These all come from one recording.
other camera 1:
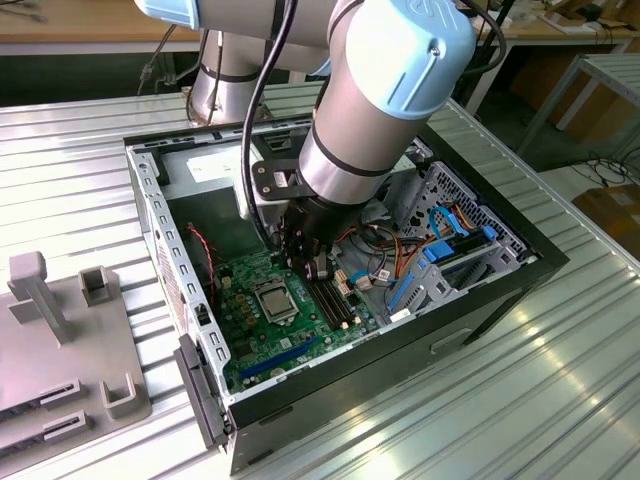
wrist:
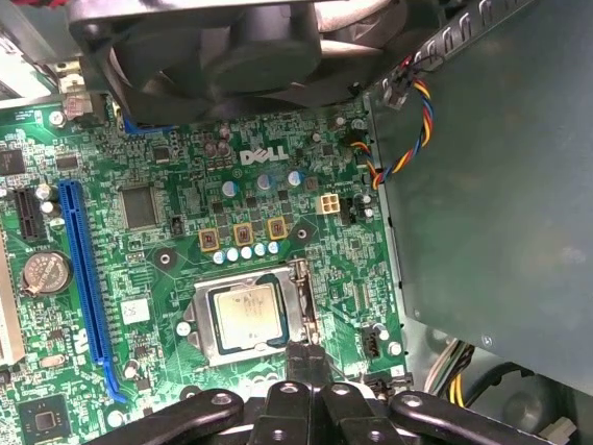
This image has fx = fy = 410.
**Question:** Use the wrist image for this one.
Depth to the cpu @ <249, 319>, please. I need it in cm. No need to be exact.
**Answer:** 22 cm

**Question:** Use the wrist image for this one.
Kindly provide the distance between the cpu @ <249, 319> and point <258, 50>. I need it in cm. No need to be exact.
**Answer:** 15 cm

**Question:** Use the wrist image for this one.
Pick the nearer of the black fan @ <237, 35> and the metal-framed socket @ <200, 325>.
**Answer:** The black fan

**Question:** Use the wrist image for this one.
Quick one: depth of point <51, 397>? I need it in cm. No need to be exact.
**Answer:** 20 cm

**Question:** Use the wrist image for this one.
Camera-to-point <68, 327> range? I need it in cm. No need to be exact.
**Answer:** 21 cm

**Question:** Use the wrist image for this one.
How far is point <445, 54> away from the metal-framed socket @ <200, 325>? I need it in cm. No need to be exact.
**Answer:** 17 cm

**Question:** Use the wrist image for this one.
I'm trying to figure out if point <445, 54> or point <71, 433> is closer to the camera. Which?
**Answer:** Point <445, 54>

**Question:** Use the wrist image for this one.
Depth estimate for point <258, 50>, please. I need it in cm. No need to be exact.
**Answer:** 12 cm

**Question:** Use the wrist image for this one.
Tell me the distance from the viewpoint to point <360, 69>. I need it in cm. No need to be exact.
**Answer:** 16 cm

